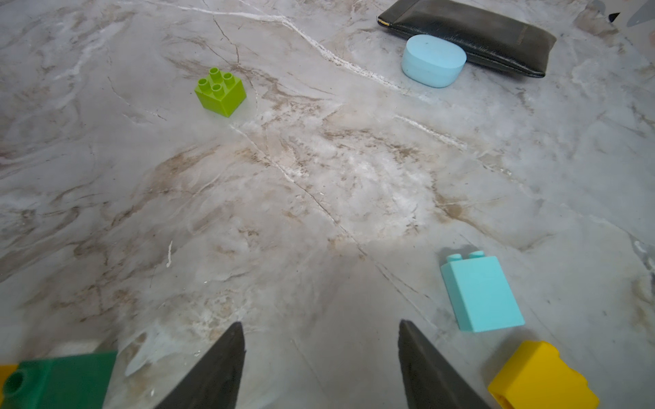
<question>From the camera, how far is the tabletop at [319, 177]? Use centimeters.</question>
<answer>Looks like 19.4 centimeters.</answer>
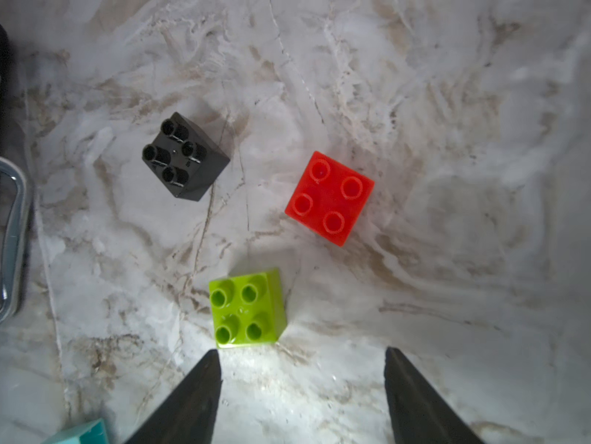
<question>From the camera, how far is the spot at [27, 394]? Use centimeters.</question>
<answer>Looks like 18.0 centimeters.</answer>
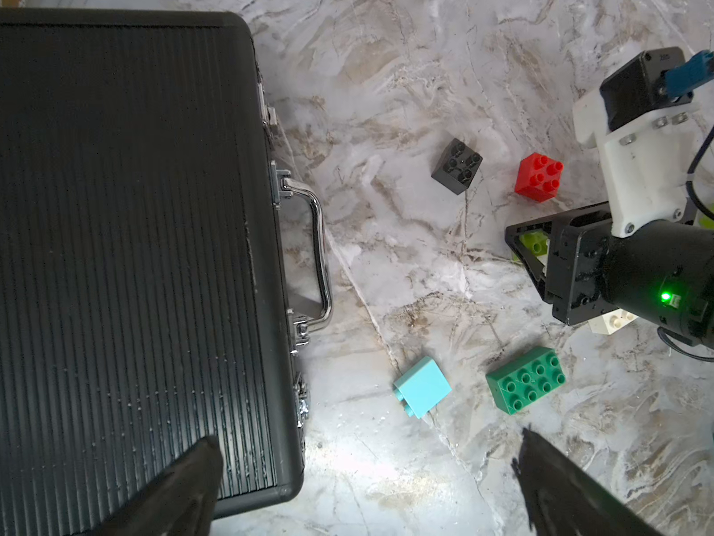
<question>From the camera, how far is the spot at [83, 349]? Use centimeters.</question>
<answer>Looks like 17.5 centimeters.</answer>
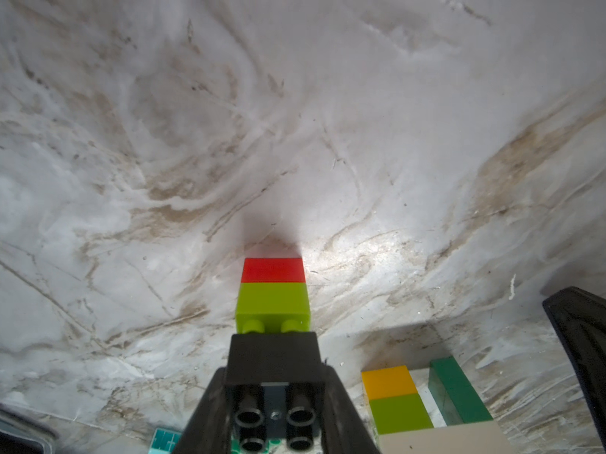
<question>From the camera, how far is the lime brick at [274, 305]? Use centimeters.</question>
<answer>Looks like 10.7 centimeters.</answer>
